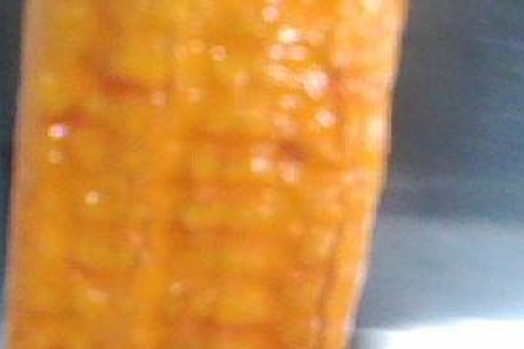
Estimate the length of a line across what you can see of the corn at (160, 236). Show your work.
Real size ≈ 3.4 cm
Opposite edges: (13, 225), (365, 252)
Apparent size = sqrt((365 - 13)^2 + (252 - 225)^2) = 353 px
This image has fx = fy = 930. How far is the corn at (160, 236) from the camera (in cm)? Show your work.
Distance = focal length * real size / apparent size = 930 * 3.4 / 353 = 9.0 cm
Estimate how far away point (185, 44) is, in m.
0.084
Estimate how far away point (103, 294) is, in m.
0.087
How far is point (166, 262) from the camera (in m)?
0.086
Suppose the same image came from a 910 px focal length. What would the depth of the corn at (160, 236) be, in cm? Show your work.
Distance = focal length * real size / apparent size = 910 * 3.4 / 353 = 8.8 cm
